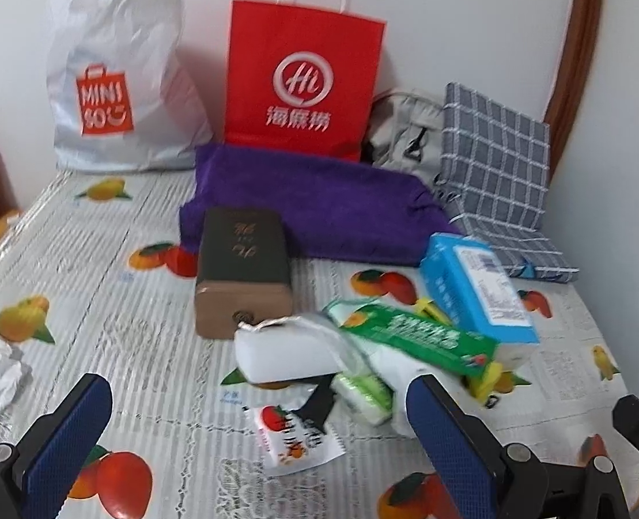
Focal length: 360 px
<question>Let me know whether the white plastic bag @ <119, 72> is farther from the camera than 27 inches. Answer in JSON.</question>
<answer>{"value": false}</answer>
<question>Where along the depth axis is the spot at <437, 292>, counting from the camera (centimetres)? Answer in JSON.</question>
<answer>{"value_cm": 39.0}</answer>
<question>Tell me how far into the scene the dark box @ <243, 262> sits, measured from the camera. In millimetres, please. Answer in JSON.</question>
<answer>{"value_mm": 287}</answer>
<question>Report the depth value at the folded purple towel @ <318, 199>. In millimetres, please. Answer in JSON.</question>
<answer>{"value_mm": 510}</answer>
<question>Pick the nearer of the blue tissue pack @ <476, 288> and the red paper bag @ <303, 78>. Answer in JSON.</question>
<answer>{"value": "blue tissue pack"}</answer>
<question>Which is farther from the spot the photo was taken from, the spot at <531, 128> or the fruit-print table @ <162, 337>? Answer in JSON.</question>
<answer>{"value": "spot at <531, 128>"}</answer>
